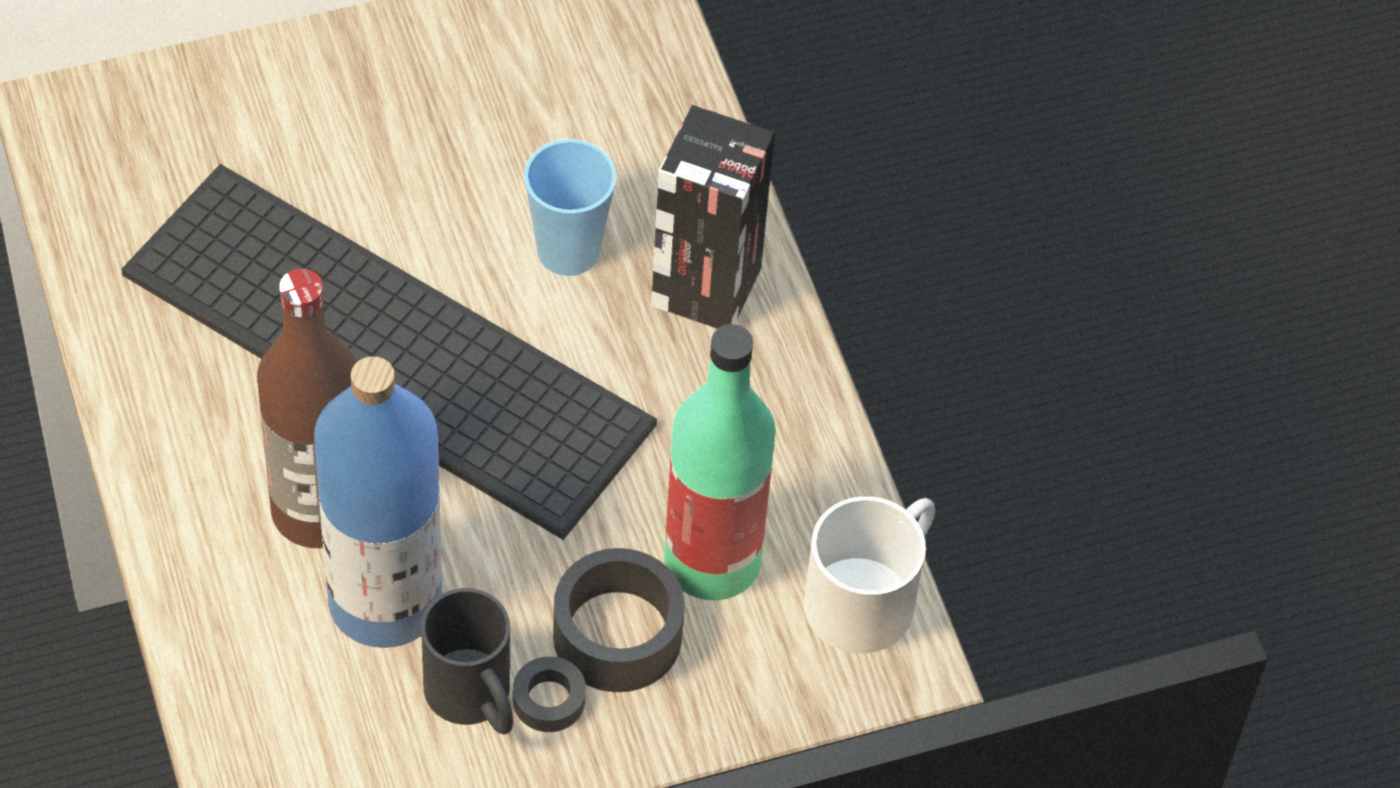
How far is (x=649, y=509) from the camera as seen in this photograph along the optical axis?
2885mm

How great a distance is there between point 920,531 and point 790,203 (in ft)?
4.604

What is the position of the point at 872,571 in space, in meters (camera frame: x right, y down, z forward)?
(0.134, 0.138, 2.858)

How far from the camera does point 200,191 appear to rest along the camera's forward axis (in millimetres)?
3016

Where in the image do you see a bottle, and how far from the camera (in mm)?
[379,507], 2636 mm

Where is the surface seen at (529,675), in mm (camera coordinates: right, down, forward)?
(-128, 212, 2778)

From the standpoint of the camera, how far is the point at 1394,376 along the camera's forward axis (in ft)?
13.288

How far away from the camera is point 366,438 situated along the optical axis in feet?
8.508

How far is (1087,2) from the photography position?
432.2 centimetres

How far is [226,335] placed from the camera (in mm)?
2949

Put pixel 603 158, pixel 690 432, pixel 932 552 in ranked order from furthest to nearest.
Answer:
pixel 932 552
pixel 603 158
pixel 690 432

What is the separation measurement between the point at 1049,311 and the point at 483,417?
1.304 metres

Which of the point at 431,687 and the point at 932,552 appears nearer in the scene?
the point at 431,687

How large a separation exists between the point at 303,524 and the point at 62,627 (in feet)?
3.458

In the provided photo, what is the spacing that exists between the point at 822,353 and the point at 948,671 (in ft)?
0.997

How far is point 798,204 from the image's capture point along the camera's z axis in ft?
13.593

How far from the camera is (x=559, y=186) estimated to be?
2.988m

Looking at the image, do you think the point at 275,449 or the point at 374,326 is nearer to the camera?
the point at 275,449
